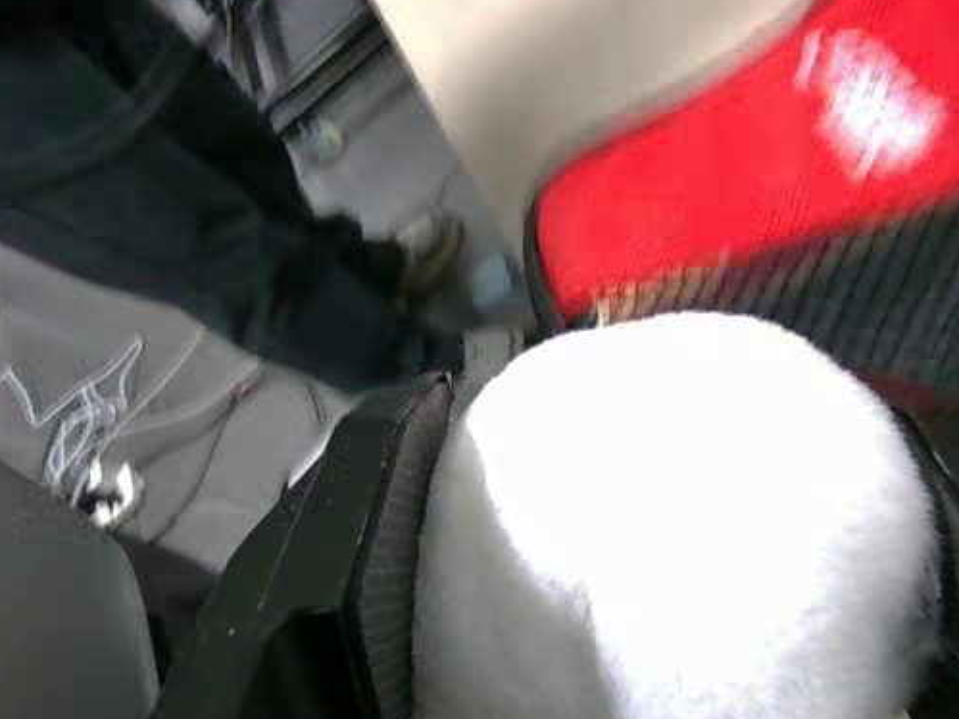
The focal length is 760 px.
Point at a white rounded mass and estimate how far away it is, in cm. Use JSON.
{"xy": [681, 541], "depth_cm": 6.9}
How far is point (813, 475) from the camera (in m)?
0.070
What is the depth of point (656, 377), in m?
0.082
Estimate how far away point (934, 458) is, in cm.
7.3
